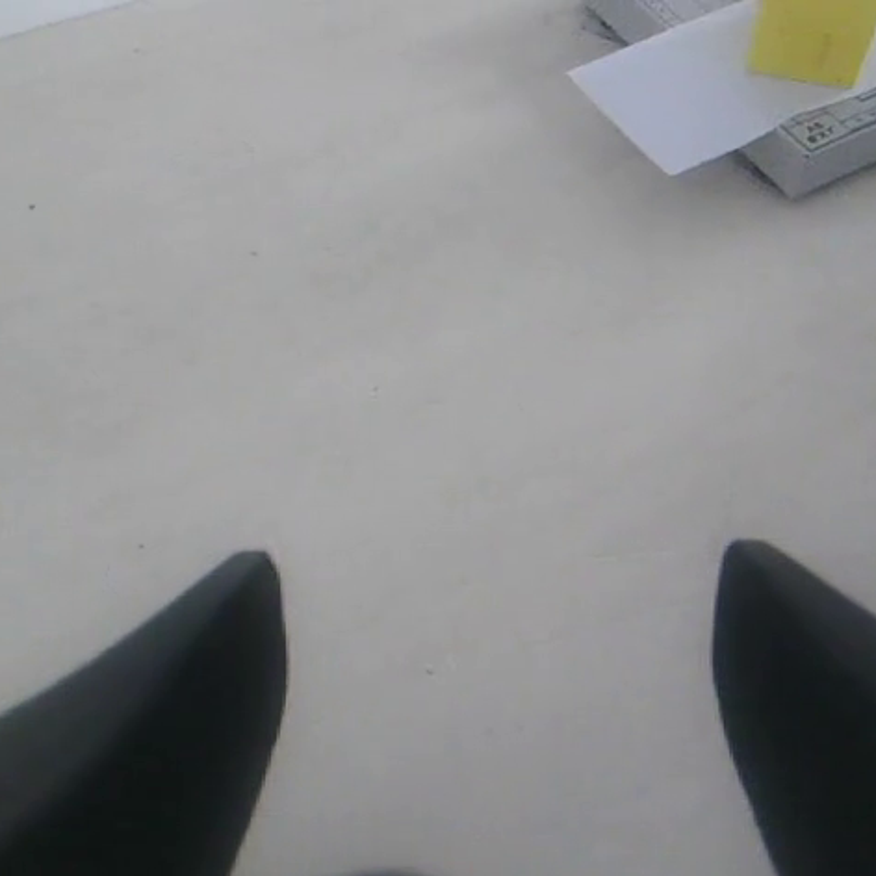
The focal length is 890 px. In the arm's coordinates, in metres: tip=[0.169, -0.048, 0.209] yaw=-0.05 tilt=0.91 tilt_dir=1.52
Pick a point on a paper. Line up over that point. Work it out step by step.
Paper: pixel (678, 91)
Where the gripper would land: (462, 838)
Gap right in the image ≈ 0.110 m
Gap up in the image ≈ 0.375 m
Image right, in the arm's axes = (cos(yaw), sin(yaw)) = (cos(-0.05), sin(-0.05)) = (0.999, -0.050)
Image up, in the arm's axes = (-sin(yaw), cos(yaw)) = (0.050, 0.999)
Move = gap right × image right + gap up × image up = 0.110 × (0.999, -0.050) + 0.375 × (0.050, 0.999) = (0.129, 0.369) m
Target = tip + move = (0.169, -0.048) + (0.129, 0.369) = (0.298, 0.321) m
Length of the move = √(0.129² + 0.369²) = 0.391 m
Lined up before the move (within 0.02 m)? 0.391 ≥ 0.02, so no
